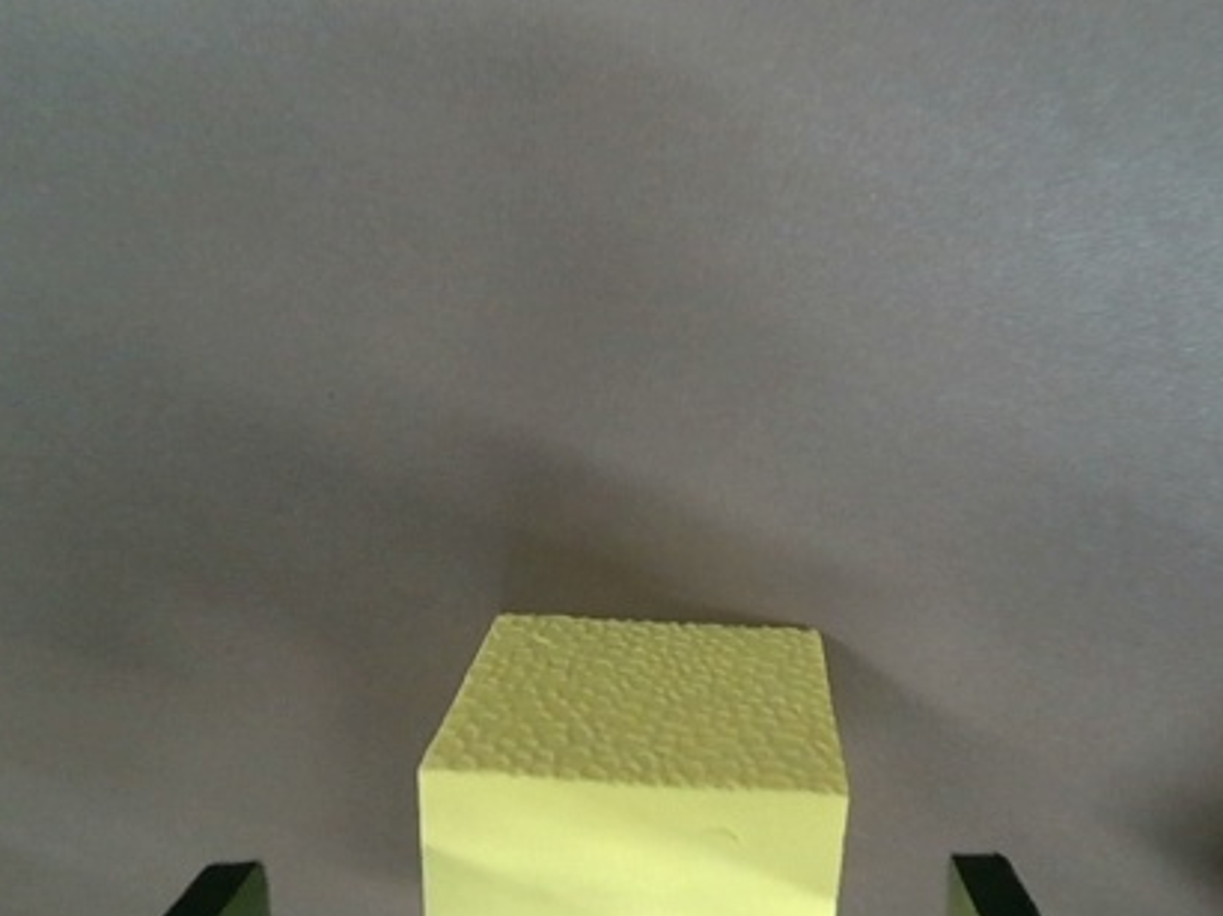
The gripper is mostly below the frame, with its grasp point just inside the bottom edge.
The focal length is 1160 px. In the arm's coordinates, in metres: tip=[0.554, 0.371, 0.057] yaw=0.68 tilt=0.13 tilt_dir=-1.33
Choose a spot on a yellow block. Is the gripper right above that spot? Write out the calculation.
Yellow block: at (635, 795)
Where the gripper would land: (610, 877)
Gap right in the picture: about 0.004 m
Gap up in the picture: about 0.012 m
Picture right, in the arm's axes = (cos(yaw), sin(yaw)) = (cos(0.68), sin(0.68)) = (0.778, 0.629)
Picture up, in the arm's axes = (-sin(yaw), cos(yaw)) = (-0.629, 0.778)
Move = gap right * picture right + gap up * picture up = 0.004 * (0.778, 0.629) + 0.012 * (-0.629, 0.778) = (-0.004, 0.012) m
Goal = tip + move = (0.554, 0.371) + (-0.004, 0.012) = (0.550, 0.383) m
Length of the move = sqrt((-0.004)^2 + 0.012^2) = 0.013 m
Lined up (within 0.02 m)? 0.013 < 0.02, so yes
